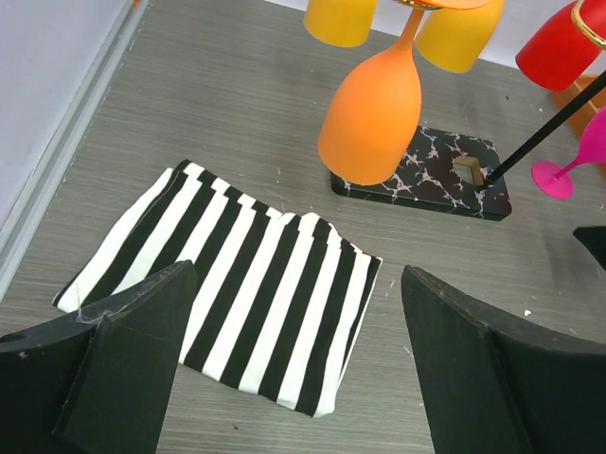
What advance is still needed to bring the fingertips level with the striped cloth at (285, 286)?
13.0 centimetres
am i left of the striped cloth
(Y/N)
N
